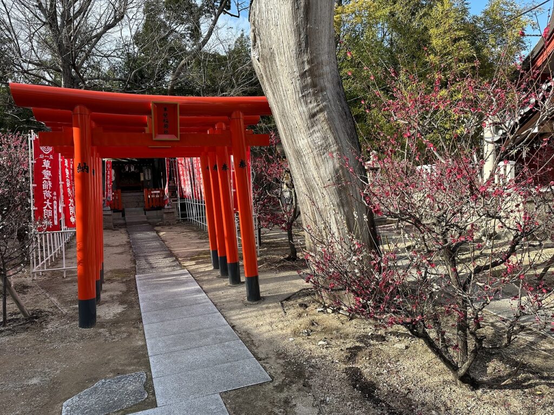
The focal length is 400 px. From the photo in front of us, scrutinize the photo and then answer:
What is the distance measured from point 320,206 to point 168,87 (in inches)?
474

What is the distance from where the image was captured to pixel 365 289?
136 inches

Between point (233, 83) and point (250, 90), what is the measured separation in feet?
2.96

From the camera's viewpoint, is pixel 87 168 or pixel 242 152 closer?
pixel 87 168

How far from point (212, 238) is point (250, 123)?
2509mm

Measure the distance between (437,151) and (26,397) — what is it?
420 centimetres

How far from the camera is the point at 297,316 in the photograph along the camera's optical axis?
4949 mm

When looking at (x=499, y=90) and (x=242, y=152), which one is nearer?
(x=499, y=90)

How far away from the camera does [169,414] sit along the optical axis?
2.92 meters

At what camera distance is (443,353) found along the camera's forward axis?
3258 mm

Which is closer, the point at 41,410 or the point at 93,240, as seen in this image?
the point at 41,410

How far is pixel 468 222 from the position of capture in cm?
278

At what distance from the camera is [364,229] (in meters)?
4.66

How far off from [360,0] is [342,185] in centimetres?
1002

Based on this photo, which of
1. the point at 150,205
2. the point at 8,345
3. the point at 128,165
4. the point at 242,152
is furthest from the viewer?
the point at 128,165

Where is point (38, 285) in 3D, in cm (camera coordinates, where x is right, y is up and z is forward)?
(-424, -139, 706)

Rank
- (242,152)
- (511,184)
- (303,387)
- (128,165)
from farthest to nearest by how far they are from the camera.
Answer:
(128,165) → (242,152) → (303,387) → (511,184)

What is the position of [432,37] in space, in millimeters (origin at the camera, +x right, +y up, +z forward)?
(4207, 4611, 10781)

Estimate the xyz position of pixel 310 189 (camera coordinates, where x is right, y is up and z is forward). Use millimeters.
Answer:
(405, 218, 4840)

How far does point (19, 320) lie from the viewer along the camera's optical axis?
5.21 m

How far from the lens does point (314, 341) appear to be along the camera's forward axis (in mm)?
4180

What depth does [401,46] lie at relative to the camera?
38.0 ft

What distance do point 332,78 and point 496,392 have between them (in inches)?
139
